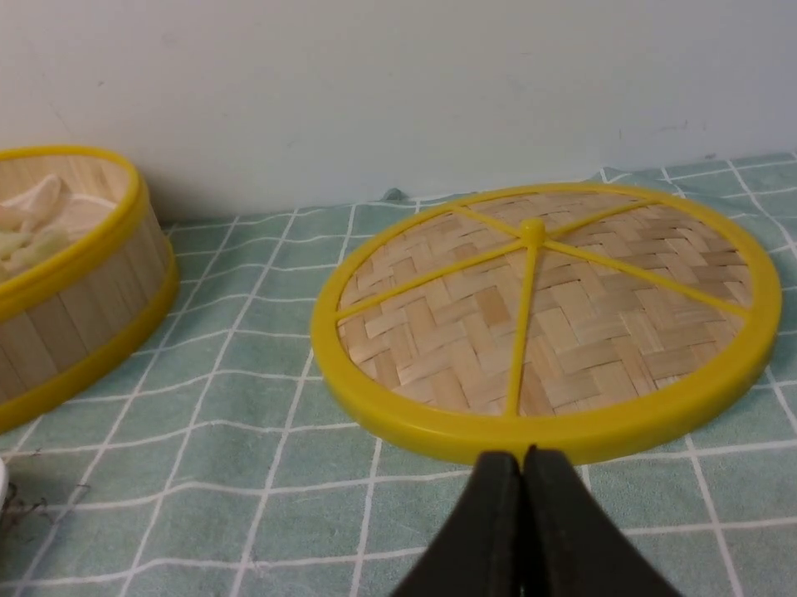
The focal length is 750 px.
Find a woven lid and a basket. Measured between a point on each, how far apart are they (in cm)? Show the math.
Woven lid: at (540, 303), depth ≈ 36.6 cm
Basket: at (53, 326), depth ≈ 37.7 cm
Offset in the image plane ≈ 24.3 cm
Depth offset = 37.7 − 36.6 = 1.1 cm
Distance = √(offset in the image plane² + depth offset²) = √(24.3² + 1.1²) = 24.3 cm
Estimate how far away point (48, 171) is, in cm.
49.3
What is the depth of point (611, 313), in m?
0.36
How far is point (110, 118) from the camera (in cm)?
49.4
